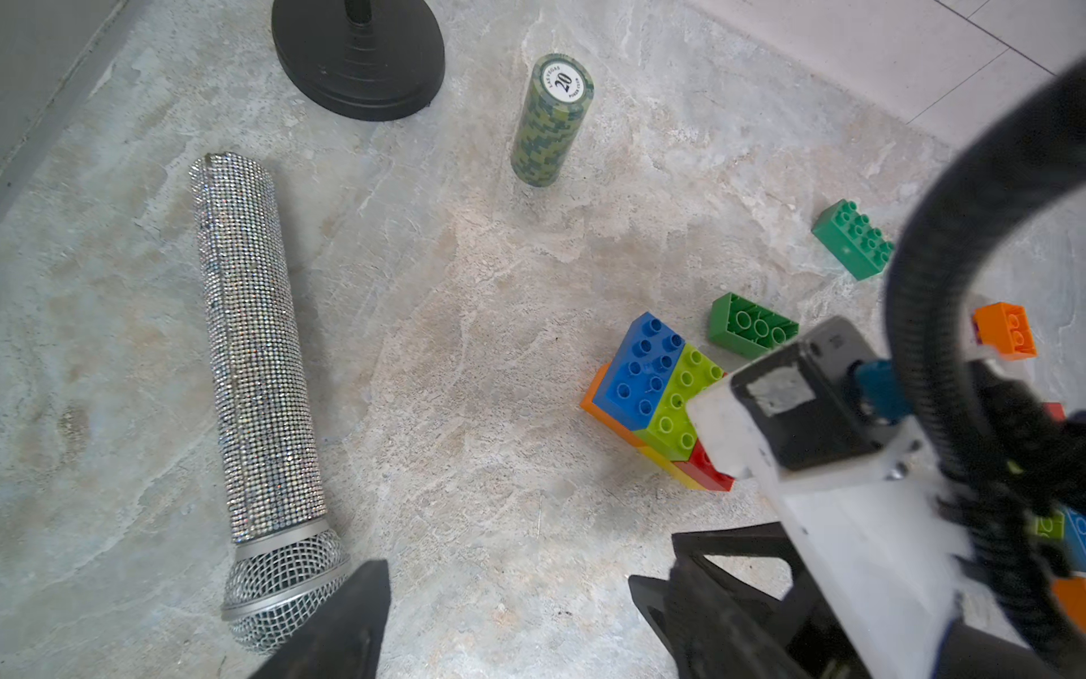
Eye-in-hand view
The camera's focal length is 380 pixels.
**Question:** I'm curious, is the blue brick located at x=639, y=373 wider than 2 inches? (Y/N)
**Answer:** N.

**Question:** Getting the cylinder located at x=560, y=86 to the microphone means moving it which way on screen, right or left?
**Answer:** Left.

**Question:** The microphone is the target. Which way does the blue brick located at x=639, y=373 have to move in the image to reach it, right or left?
**Answer:** Left.

**Question:** If the robot picked up the microphone and carried it over to the cylinder, would it move up or down in the image?
**Answer:** Up.

**Question:** I'm curious, is the cylinder wider than 0.7 inches? (Y/N)
**Answer:** Y.

**Question:** If the cylinder is your reference, is the blue brick located at x=639, y=373 up or down in this image?
**Answer:** Down.

